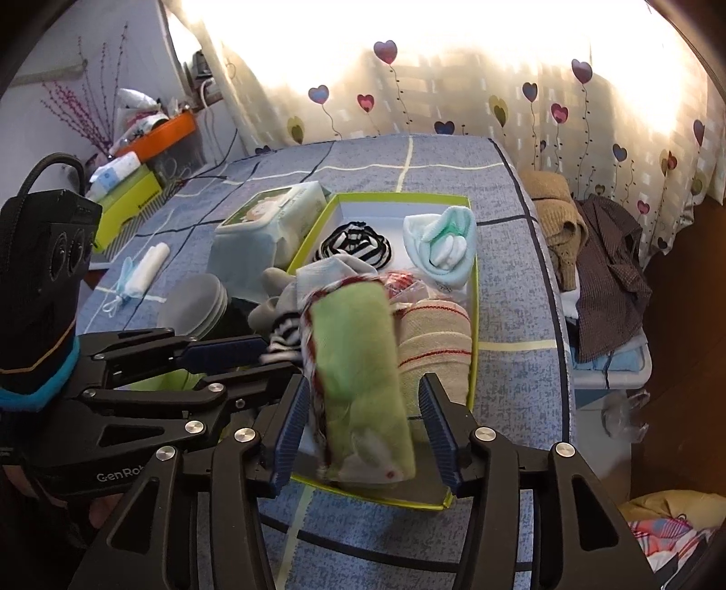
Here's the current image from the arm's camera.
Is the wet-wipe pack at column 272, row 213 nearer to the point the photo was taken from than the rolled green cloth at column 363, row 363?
Nope.
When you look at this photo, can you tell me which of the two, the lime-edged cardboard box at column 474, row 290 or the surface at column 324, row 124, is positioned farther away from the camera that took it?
surface at column 324, row 124
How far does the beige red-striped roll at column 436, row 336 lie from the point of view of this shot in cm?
15.1
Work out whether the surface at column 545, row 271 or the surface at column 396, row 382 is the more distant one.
surface at column 545, row 271
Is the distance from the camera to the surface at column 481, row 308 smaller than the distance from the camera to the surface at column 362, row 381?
Nope.
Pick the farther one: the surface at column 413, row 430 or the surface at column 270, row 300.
surface at column 270, row 300
